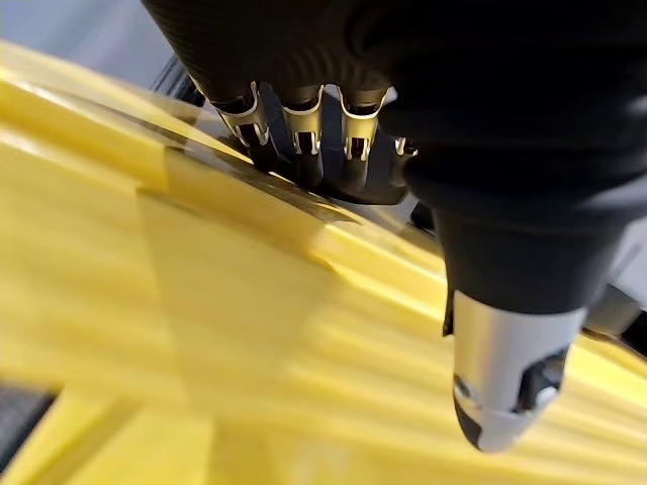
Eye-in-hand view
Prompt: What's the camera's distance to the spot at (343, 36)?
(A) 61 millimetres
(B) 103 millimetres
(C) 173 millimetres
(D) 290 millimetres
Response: A

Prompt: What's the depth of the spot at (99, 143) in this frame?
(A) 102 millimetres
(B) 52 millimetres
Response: A

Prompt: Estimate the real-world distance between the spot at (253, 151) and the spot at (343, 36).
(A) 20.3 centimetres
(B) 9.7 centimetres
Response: B

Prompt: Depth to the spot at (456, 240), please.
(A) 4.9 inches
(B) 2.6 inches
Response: B

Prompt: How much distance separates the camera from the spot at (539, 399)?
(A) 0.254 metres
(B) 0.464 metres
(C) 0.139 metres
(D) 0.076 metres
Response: D

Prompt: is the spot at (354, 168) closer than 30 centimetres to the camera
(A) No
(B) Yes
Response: B

